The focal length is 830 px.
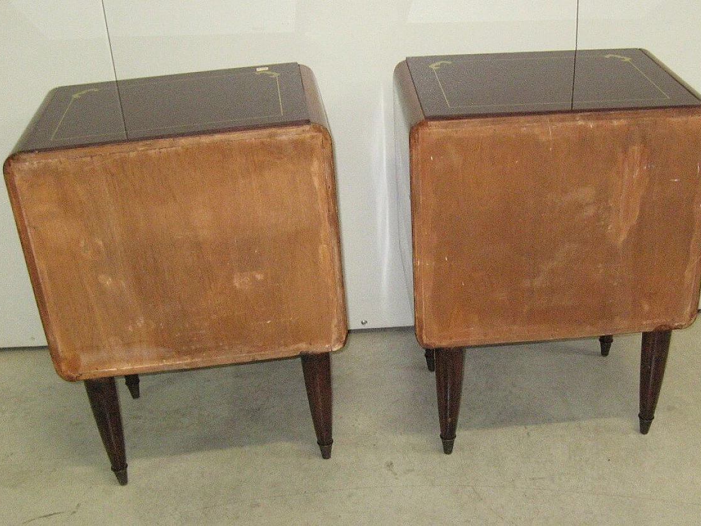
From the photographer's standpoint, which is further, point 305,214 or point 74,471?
point 74,471

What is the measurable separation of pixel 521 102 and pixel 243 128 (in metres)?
0.46

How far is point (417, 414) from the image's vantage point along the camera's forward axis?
175cm

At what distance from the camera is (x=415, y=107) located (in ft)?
4.55

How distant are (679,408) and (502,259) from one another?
620 millimetres

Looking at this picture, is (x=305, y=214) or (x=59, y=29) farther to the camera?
(x=59, y=29)

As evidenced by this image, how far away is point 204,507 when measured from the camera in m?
1.55

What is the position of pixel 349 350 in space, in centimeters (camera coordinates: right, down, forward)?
(0, 21, 201)

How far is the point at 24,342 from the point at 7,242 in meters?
0.28

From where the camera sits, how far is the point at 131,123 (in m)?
1.40

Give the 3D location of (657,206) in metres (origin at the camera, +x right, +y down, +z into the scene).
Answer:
(0.51, -0.09, 1.36)

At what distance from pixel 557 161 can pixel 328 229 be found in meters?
0.39

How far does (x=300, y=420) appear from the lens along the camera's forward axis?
1.77m

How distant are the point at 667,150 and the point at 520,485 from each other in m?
0.66

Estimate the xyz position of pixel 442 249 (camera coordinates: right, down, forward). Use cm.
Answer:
(15, -2, 138)

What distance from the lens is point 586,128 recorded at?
1.31m

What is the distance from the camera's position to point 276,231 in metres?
1.36

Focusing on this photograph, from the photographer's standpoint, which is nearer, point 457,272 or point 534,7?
point 457,272

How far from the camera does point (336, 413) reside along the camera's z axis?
5.85 ft

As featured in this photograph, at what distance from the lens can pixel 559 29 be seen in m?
1.78

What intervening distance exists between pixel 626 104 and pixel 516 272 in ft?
1.08
